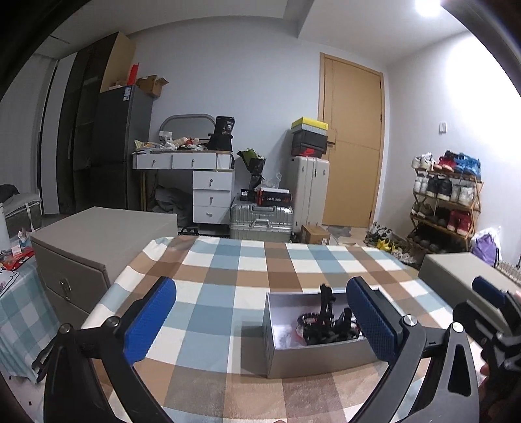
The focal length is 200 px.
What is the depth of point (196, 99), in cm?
179.3
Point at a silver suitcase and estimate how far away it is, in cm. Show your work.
Position in the image: (256, 222)
Edges: (230, 218), (292, 223)
Span in pixels = √((292 - 230)² + (223 - 218)²) = 62 px
Real span ≈ 47.1 cm
Depth = focal length × real span / span in pixels = 200 × 47.1 / 62 = 151.9 cm
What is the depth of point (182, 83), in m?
1.716
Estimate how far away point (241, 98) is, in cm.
183.0
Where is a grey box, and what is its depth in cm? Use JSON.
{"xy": [288, 354], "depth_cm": 16.6}
